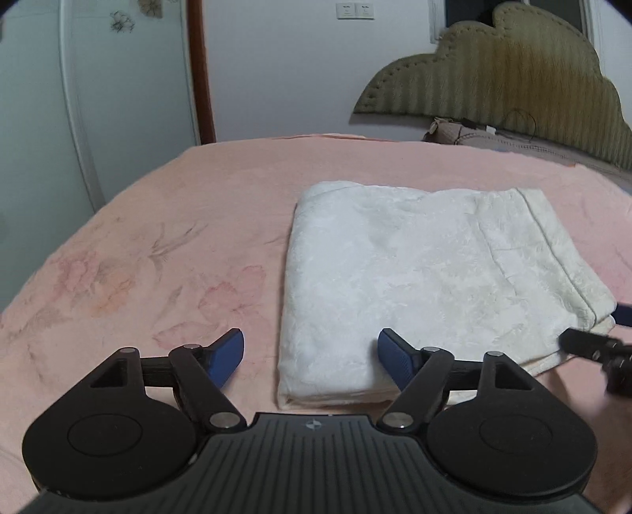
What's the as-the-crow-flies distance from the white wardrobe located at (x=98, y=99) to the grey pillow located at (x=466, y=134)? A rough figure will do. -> 52 inches
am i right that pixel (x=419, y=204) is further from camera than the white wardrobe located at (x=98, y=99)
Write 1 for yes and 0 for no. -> 0
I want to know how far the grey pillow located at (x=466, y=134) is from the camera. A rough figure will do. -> 38 inches
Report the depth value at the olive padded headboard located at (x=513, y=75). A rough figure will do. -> 38 inches
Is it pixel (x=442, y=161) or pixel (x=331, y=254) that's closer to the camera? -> pixel (x=331, y=254)
